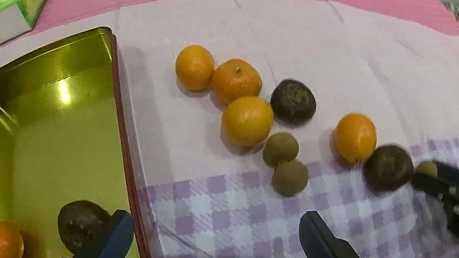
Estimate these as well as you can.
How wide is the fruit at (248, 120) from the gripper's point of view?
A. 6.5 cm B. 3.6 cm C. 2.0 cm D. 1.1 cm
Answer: B
